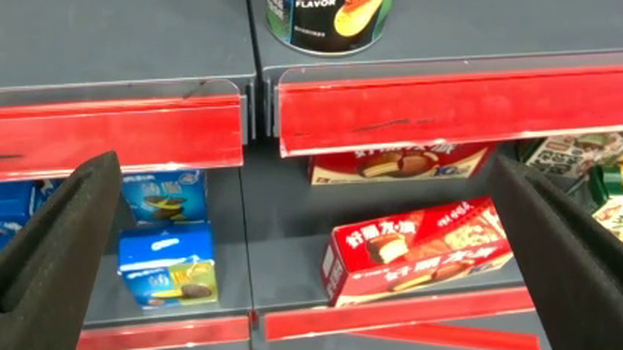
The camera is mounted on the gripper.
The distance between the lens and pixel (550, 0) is 29 cm.
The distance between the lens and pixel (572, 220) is 10 cm.
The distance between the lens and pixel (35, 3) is 26 cm.
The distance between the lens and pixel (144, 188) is 56 cm.
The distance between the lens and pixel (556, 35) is 27 cm.
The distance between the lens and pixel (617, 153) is 69 cm.
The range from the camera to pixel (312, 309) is 60 cm.
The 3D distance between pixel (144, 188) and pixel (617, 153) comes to 63 cm.
